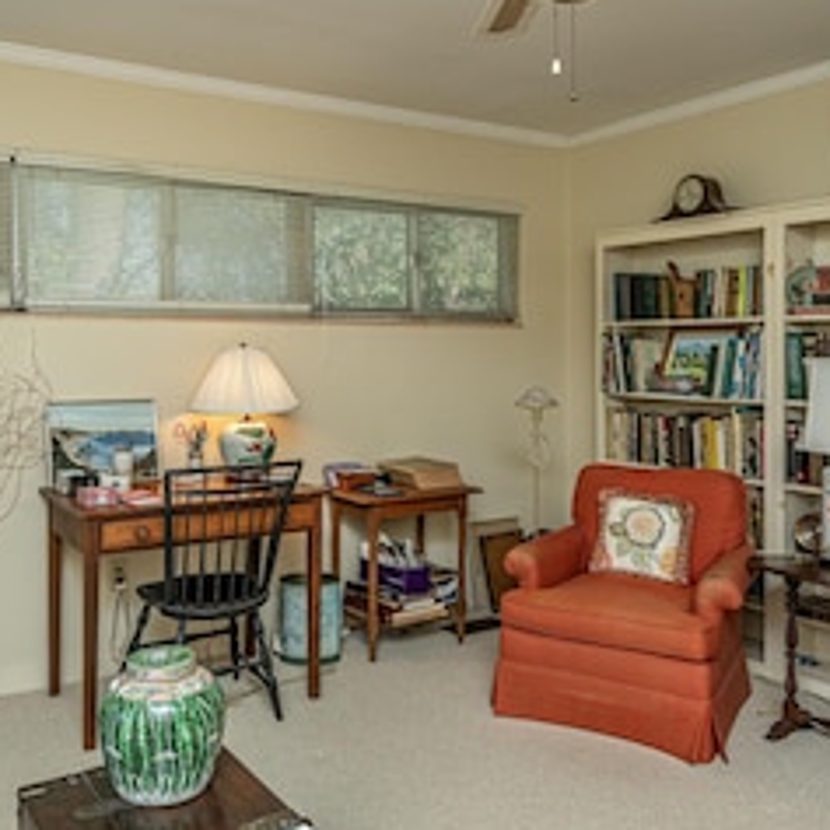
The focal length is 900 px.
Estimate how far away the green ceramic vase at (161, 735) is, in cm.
154.9
